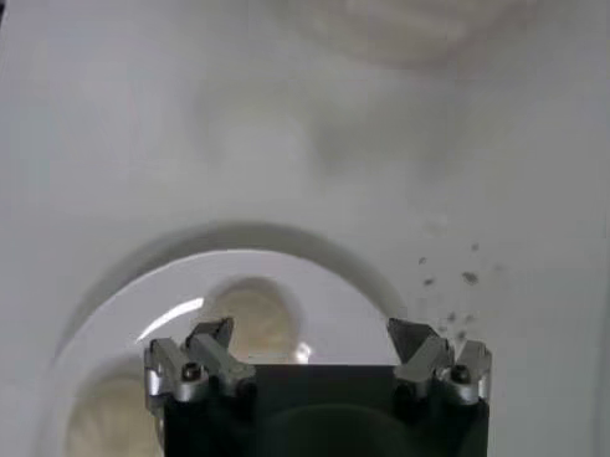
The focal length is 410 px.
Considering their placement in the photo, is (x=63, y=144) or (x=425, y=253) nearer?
(x=63, y=144)

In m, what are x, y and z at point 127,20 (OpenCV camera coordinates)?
(-0.156, -0.182, 0.357)

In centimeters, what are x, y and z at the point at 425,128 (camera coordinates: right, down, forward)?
(11.4, -9.5, 39.6)

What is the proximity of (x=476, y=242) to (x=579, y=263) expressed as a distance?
0.11 meters

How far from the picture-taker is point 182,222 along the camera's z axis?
356 millimetres

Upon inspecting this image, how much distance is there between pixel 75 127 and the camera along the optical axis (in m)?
0.34

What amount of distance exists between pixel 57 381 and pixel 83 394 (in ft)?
0.07

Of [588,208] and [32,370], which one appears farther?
[588,208]

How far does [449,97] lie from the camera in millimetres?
401

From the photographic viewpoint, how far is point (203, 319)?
0.34 m

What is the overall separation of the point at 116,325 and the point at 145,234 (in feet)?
0.26

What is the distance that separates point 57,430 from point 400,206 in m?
0.34

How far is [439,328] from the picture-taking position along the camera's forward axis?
15.33 inches

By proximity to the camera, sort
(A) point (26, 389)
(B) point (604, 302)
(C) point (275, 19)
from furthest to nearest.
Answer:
(B) point (604, 302), (C) point (275, 19), (A) point (26, 389)

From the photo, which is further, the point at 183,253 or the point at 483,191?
the point at 483,191

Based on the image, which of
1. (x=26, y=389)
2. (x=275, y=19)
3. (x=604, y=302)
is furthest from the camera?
(x=604, y=302)

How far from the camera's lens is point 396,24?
0.40 meters

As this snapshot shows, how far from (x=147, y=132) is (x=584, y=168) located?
0.42m

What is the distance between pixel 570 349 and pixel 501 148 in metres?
0.21

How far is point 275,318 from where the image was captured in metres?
0.35

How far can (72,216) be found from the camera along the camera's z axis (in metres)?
0.34

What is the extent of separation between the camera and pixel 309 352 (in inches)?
14.20

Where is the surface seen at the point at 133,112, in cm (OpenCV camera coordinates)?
(-14.9, -10.1, 35.3)
